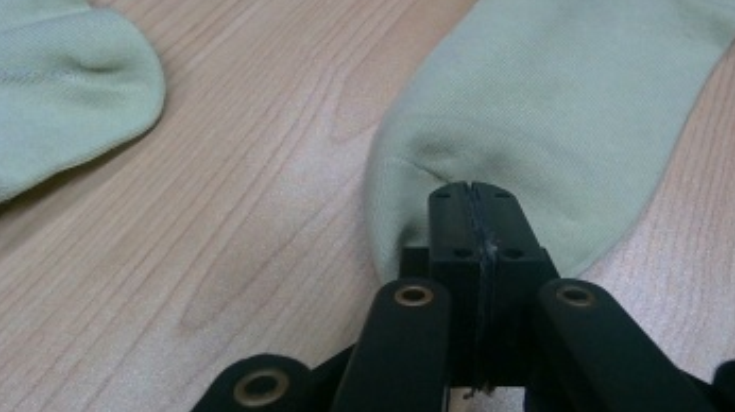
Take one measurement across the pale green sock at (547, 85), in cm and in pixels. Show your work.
Real size ≈ 7.5 cm
Edge pixels: (461, 24), (663, 168)
Size in the image = √((663 - 461)² + (168 - 24)²) = 248 px
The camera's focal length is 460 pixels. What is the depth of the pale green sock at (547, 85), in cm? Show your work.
Depth = focal length · real size / size in the image = 460 · 7.5 / 248 = 13.9 cm
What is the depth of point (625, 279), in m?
0.112
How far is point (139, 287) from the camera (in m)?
0.105
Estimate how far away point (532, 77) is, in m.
0.131
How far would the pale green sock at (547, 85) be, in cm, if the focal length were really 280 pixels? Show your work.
Depth = focal length · real size / size in the image = 280 · 7.5 / 248 = 8.5 cm
